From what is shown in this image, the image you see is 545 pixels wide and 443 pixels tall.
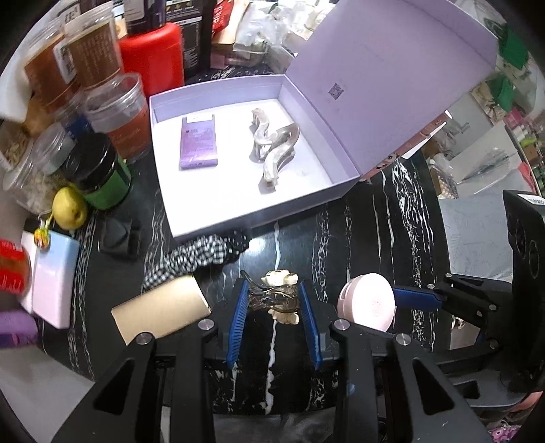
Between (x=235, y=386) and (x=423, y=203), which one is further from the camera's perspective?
(x=423, y=203)

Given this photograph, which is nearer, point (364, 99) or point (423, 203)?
point (364, 99)

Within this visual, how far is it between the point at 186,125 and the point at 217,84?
0.08m

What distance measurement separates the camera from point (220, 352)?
0.07 meters

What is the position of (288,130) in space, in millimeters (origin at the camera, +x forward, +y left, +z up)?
(258, -23, 134)

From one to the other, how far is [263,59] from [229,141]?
0.26 metres

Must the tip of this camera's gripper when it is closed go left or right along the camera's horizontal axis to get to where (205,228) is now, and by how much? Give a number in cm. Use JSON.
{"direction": "left", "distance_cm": 5.9}

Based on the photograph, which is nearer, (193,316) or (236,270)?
(193,316)

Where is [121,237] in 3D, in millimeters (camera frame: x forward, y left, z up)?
(181, 160, -7)

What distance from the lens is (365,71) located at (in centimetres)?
17.6

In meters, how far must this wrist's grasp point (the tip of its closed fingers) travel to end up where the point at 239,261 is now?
0.11

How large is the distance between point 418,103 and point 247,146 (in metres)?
0.23

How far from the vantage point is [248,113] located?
0.993ft

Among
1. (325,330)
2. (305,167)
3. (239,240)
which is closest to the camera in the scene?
(325,330)

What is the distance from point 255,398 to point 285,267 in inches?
6.53

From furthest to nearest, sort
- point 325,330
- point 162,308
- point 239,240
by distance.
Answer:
point 239,240
point 162,308
point 325,330

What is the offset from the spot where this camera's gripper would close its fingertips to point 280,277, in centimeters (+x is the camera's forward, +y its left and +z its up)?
(0.3, -0.6, 0.5)

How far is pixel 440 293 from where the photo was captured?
0.431 feet

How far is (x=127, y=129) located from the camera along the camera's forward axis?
189 millimetres

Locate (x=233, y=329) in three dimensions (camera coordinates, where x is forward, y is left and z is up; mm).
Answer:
(79, 16, -41)

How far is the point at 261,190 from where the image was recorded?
10.38 inches

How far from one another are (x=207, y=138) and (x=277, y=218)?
0.14 m

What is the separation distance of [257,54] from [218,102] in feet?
0.54

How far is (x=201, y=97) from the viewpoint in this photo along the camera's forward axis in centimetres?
26.3

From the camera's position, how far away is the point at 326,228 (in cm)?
26.8

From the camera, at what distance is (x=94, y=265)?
7.50 inches

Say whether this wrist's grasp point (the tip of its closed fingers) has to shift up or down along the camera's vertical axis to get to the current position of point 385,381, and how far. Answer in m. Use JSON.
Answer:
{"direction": "down", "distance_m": 0.025}
